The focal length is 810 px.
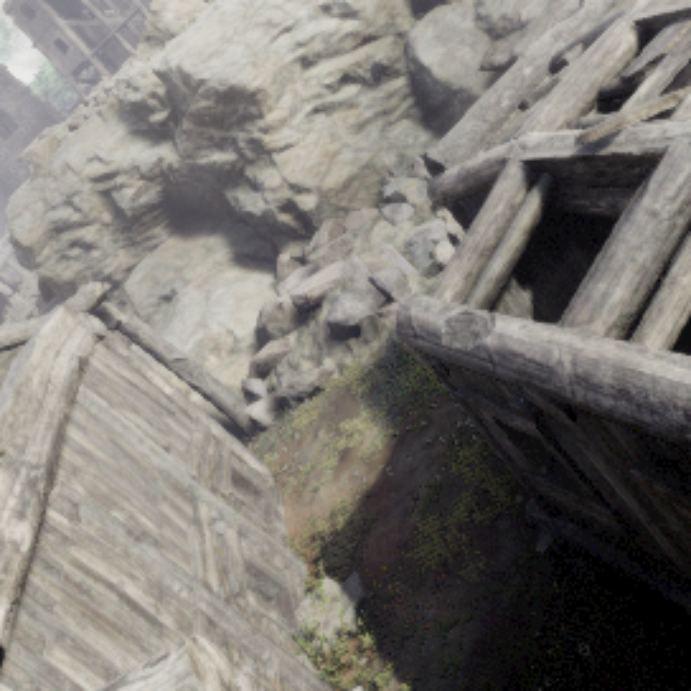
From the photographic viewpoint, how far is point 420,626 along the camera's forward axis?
33.9 ft

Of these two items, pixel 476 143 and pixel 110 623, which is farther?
pixel 476 143

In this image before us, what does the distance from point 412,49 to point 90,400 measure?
37.7ft

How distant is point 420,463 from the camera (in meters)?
12.5

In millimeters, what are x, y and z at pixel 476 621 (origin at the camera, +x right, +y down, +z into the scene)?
(1338, 2889, 9992)

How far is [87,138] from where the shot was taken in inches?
858

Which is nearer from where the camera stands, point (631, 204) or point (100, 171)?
point (631, 204)

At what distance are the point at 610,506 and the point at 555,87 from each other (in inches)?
174

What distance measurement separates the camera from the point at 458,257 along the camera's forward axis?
8.62 metres

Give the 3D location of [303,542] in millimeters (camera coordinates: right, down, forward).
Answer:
(-725, 2833, 13088)

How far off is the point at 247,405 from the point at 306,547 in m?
4.64

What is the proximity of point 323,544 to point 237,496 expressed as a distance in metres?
1.44

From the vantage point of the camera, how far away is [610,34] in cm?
909

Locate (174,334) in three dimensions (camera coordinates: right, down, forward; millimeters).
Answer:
(-4101, -342, 19148)

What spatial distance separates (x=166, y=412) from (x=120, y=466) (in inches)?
104

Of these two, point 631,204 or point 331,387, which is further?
point 331,387

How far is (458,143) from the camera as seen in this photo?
10.8 metres

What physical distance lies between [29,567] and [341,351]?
28.4 feet

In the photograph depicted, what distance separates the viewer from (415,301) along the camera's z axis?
27.4 ft

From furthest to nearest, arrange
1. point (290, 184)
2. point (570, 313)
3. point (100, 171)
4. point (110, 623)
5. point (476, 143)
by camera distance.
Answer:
1. point (100, 171)
2. point (290, 184)
3. point (476, 143)
4. point (110, 623)
5. point (570, 313)

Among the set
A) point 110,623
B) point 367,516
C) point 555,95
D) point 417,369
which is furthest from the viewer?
point 417,369

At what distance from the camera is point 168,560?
372 inches

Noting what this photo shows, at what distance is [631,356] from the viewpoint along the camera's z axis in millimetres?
5618
